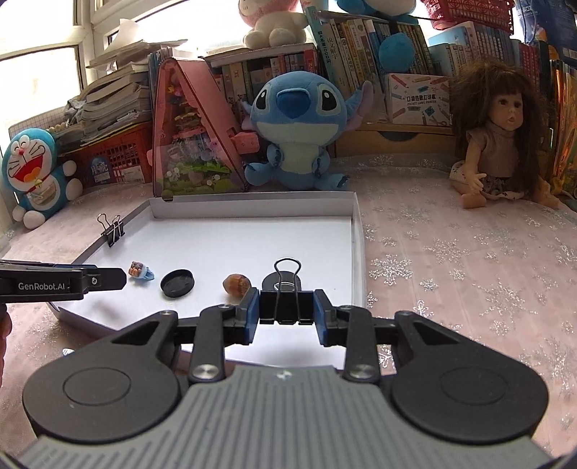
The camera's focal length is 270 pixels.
Query: How far off is the point at 77,292 from whoever took this picture (cm)? No need to be exact.
Result: 13
Query: How far off is the point at 93,386 from whoever took this picture (cm)? No need to be exact.
Result: 4
Query: How far off is the point at 227,94 from whoever took this picture (cm)? No need to be exact.
Result: 48
Query: How far off is the point at 91,50 from whoever took this picture (cm)? No need to be exact.
Result: 58
Query: How far off is the point at 105,80 from whoever took this picture (cm)? No need to be exact.
Result: 42
Query: How far off is the point at 125,88 from whoever took this picture (cm)? No need to be exact.
Result: 43
Query: Compute the depth of the point at 65,152 in camera coordinates. In cm, please. No need to be exact.
Result: 50
Query: Give an estimate of the distance between the point at 125,88 and the point at 91,50. In cm, please. No need to be exact.
Result: 49
